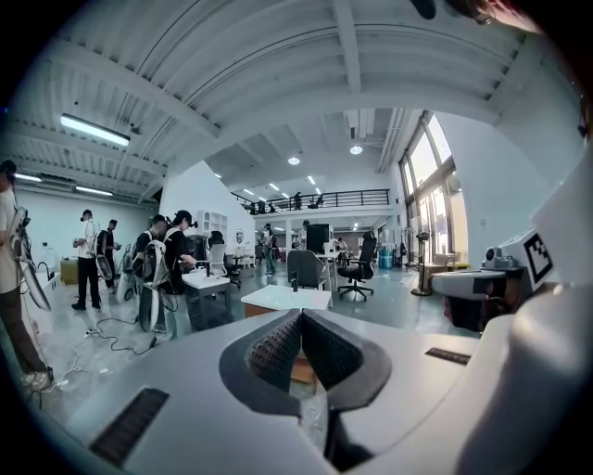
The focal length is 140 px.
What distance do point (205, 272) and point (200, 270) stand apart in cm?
8.7

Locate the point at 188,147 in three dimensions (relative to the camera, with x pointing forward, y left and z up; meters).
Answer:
(1.881, 1.997, 1.644)

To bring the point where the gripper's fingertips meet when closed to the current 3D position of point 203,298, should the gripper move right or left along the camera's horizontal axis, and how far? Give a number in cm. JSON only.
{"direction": "left", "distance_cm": 95.6}

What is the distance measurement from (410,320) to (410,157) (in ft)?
18.364

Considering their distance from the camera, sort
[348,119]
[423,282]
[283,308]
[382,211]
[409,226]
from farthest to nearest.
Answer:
1. [382,211]
2. [409,226]
3. [348,119]
4. [423,282]
5. [283,308]

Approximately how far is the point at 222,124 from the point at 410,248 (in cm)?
636.7

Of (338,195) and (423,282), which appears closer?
(423,282)

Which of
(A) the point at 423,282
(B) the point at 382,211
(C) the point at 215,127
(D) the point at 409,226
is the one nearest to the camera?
(C) the point at 215,127

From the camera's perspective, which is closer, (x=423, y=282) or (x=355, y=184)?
(x=423, y=282)

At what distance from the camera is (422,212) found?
3.658 meters

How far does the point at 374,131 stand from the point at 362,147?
1334 mm

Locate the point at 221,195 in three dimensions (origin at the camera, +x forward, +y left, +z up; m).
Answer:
(4.499, 2.735, 1.541)

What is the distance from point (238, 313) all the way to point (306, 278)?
1.045 meters

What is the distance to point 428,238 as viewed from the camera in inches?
80.06

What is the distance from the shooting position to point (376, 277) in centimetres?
342.6

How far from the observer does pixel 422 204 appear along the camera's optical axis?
3.550m

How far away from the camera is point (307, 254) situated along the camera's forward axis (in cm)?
152.2

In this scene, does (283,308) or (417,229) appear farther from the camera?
(417,229)

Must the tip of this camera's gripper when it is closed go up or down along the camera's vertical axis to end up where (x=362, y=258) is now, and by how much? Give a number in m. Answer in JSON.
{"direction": "down", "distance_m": 0.298}

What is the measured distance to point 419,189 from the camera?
3533mm

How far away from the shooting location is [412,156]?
3786mm

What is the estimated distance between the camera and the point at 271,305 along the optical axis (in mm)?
885

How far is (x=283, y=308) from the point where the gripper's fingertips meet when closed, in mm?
854

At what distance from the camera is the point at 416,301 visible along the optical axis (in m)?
1.690

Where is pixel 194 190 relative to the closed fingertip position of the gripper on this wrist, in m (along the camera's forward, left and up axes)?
(3.231, 2.998, 1.424)

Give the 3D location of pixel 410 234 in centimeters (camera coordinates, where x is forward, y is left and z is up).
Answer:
(438.5, -414.9, 16.2)

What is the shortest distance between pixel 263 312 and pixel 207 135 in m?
2.363
